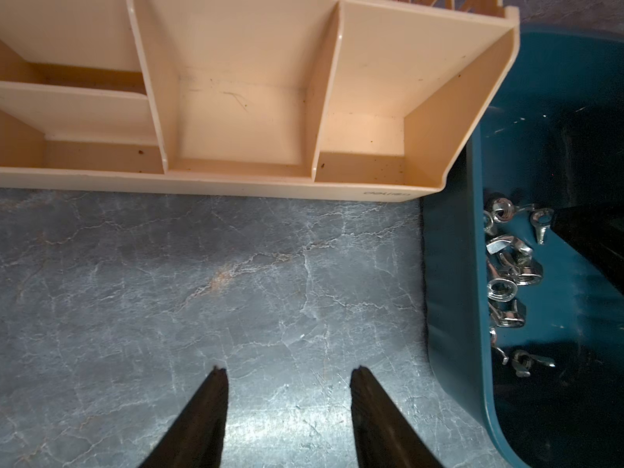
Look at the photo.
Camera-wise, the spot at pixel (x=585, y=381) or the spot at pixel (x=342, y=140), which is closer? the spot at pixel (x=342, y=140)
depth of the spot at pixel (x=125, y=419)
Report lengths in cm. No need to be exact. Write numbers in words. sixteen centimetres
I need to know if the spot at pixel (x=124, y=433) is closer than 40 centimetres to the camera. yes
